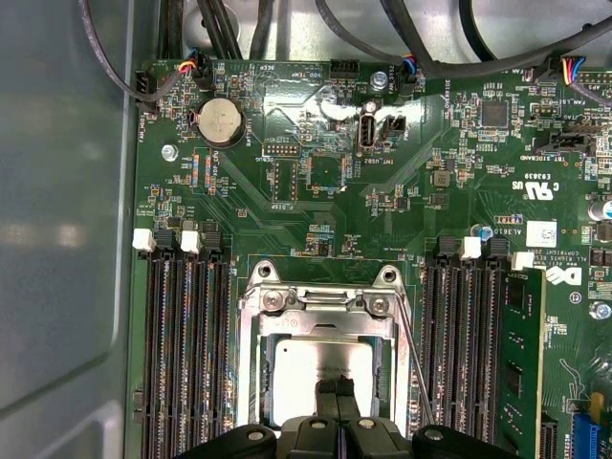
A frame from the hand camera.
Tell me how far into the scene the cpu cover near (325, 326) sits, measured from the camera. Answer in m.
0.164 m
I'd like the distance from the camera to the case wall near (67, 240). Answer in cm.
13.6 cm
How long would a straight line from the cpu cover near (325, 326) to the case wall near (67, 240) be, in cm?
10.6 cm
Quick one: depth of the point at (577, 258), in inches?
6.5 in
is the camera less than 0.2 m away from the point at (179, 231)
yep
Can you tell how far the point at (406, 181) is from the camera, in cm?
16.9 cm
